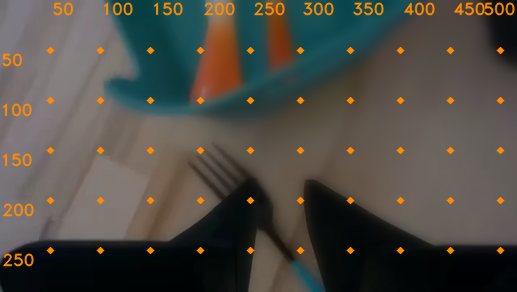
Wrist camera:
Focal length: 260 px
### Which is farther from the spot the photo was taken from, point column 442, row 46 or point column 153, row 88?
It would be point column 442, row 46.

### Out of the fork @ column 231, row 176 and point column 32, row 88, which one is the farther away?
Point column 32, row 88.

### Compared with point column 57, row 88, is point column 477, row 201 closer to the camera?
Yes

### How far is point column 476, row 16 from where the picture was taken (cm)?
Estimated at 14.9 cm.

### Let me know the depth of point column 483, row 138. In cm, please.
14.1 cm from the camera.

